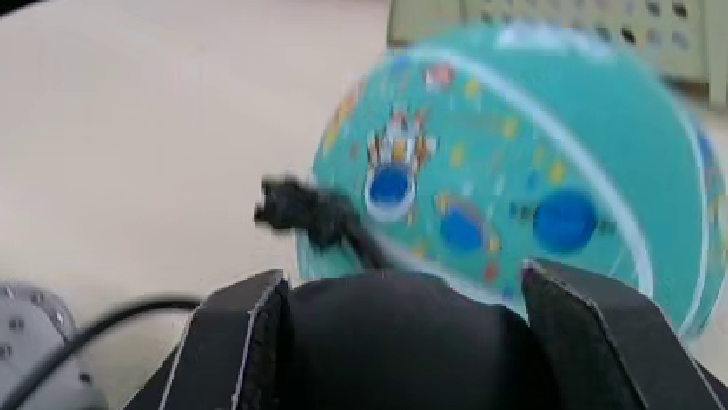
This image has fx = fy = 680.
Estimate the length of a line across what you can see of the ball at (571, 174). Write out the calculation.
Physical size ≈ 15.4 cm
Edges: (323, 137), (725, 197)
Size in pixels = √((725 − 323)² + (197 − 137)²) = 406 px
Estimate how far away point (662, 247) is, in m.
0.226
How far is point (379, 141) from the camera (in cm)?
25.1
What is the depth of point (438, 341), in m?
0.081
